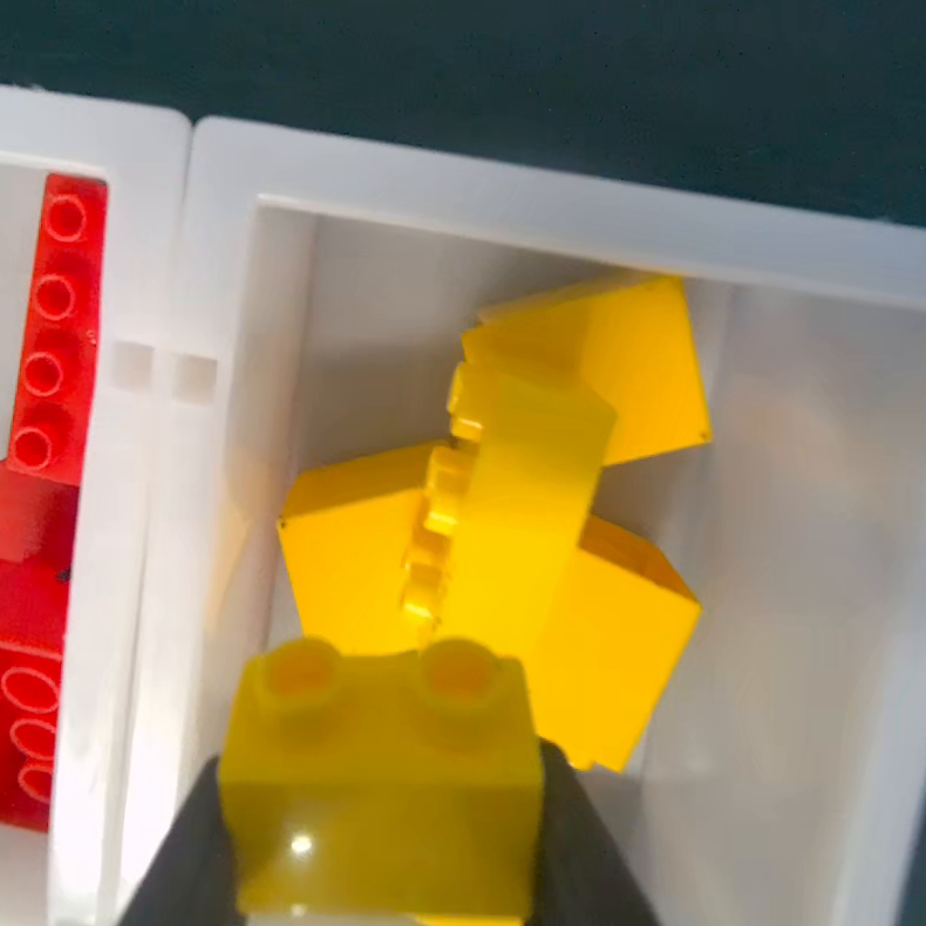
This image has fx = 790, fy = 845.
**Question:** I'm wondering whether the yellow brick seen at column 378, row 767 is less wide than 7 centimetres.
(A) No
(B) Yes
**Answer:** B

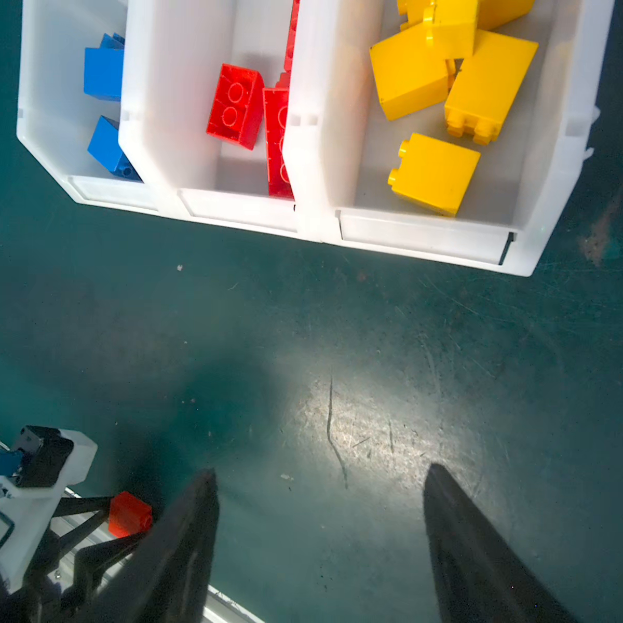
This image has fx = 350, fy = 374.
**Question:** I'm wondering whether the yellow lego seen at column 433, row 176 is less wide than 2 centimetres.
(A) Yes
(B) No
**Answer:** B

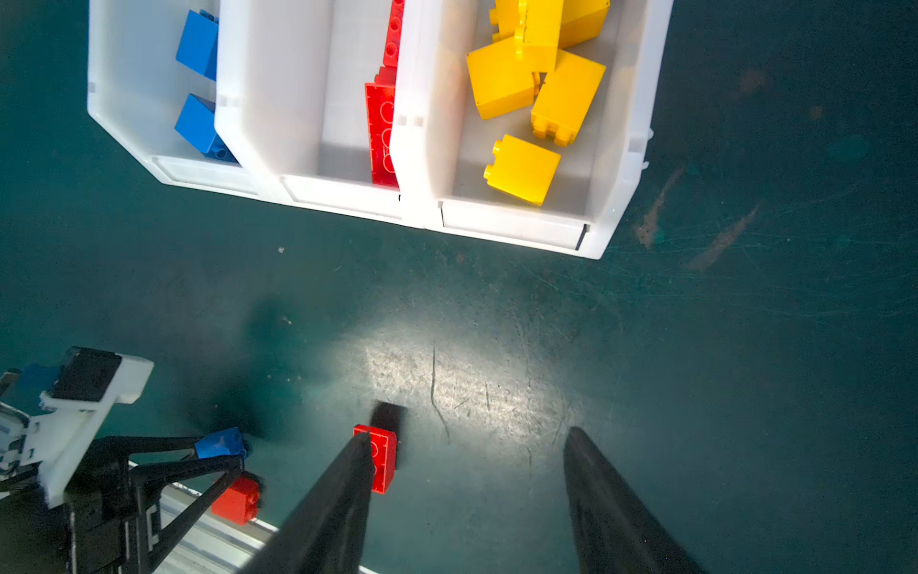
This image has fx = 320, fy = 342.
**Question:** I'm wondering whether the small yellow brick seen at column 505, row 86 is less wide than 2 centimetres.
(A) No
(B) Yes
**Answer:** A

